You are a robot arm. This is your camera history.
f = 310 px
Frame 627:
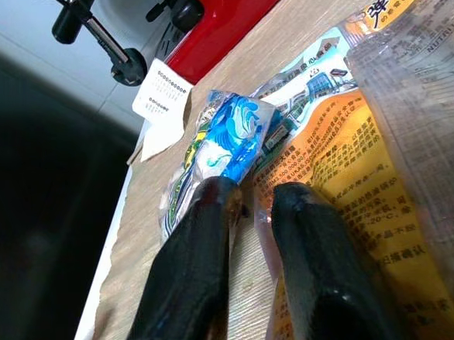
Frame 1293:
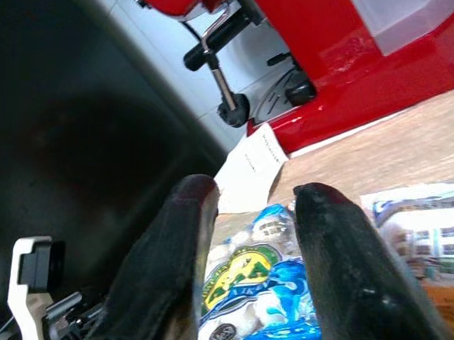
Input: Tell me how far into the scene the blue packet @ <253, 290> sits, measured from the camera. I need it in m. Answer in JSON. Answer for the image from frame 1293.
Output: {"answer_m": 0.190}
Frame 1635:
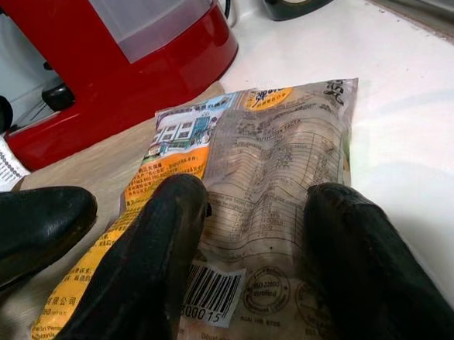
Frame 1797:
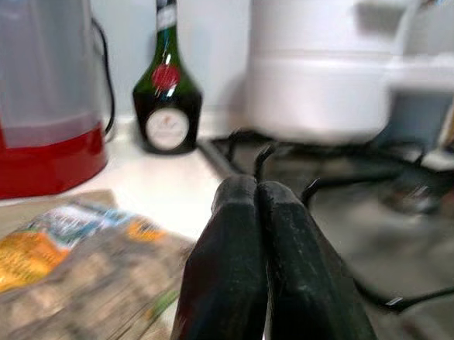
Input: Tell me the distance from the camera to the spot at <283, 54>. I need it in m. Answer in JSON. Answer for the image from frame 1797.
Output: {"answer_m": 0.347}
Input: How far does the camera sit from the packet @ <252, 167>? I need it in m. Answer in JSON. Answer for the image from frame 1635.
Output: {"answer_m": 0.132}
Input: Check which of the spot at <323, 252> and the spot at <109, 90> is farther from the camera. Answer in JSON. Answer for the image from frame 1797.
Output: {"answer": "spot at <109, 90>"}
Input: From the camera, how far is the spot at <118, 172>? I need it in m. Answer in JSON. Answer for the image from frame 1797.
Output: {"answer_m": 0.393}
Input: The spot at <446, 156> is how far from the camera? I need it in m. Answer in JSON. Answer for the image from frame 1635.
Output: {"answer_m": 0.113}
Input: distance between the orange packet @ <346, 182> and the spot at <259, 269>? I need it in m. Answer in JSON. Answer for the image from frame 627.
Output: {"answer_m": 0.056}
